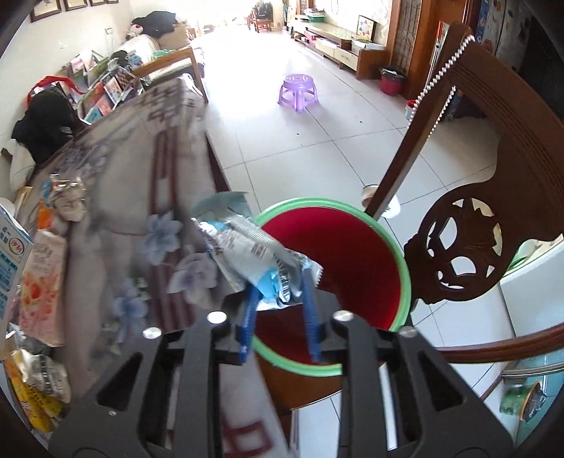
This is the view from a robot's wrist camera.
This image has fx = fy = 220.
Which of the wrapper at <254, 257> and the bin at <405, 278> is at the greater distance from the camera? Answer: the bin
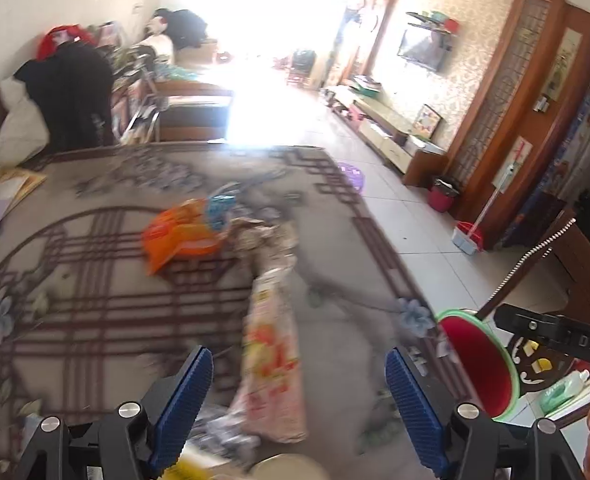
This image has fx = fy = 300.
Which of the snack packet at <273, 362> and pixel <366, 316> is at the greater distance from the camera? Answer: pixel <366, 316>
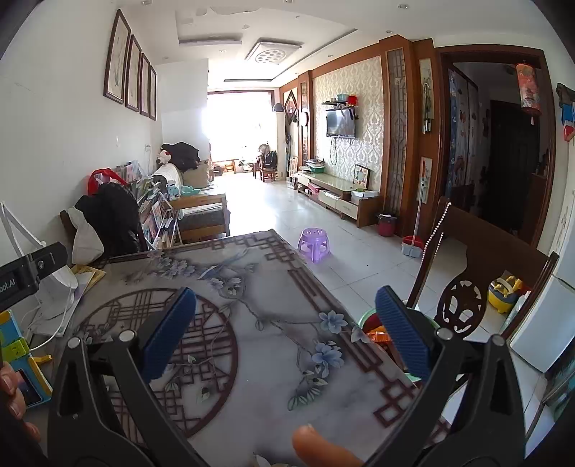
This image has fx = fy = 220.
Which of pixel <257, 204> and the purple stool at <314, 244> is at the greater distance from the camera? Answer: pixel <257, 204>
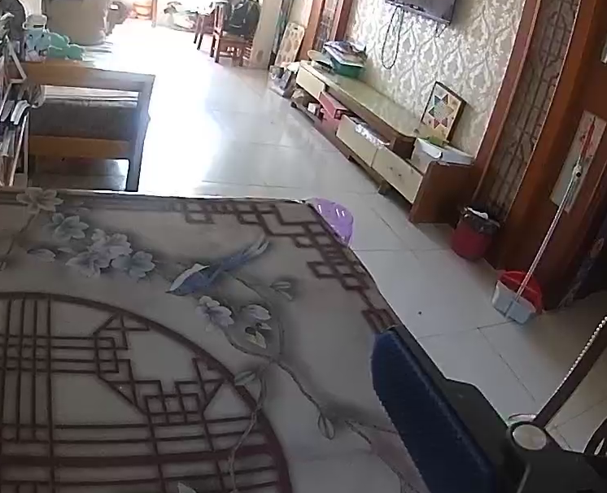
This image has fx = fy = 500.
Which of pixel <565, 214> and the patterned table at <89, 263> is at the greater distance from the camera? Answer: pixel <565, 214>
